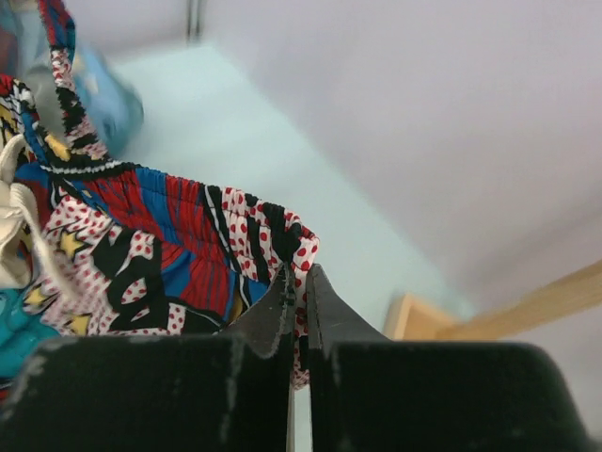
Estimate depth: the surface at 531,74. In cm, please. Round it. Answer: About 46 centimetres.
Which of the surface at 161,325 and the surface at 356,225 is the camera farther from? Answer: The surface at 356,225.
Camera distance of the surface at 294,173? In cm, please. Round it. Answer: About 74 centimetres.
